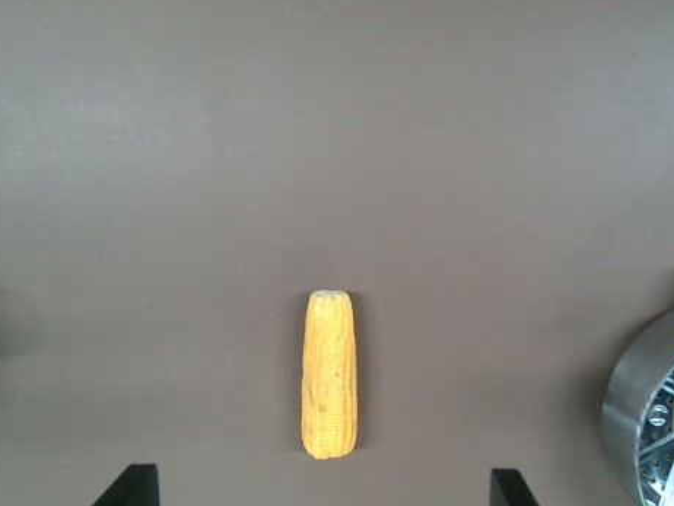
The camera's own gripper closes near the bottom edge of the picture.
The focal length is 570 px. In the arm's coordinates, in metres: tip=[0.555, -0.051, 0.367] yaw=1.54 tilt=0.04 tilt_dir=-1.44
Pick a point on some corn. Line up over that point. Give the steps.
Corn: pixel (328, 355)
Going straight down, the gripper lands at: (367, 291)
Gap right in the picture ≈ -0.033 m
Gap up in the picture ≈ -0.051 m
Picture right, in the arm's axes = (cos(yaw), sin(yaw)) = (cos(1.54), sin(1.54)) = (0.031, 1.000)
Picture up, in the arm's axes = (-sin(yaw), cos(yaw)) = (-1.000, 0.031)
Move = gap right × picture right + gap up × picture up = -0.033 × (0.031, 1.000) + (-0.051) × (-1.000, 0.031) = (0.050, -0.035) m
Target = tip + move = (0.555, -0.051) + (0.050, -0.035) = (0.605, -0.086) m
Distance to move = √(0.050² + (-0.035)²) = 0.061 m
Lined up to begin with (within 0.02 m)? 0.061 ≥ 0.02, so no
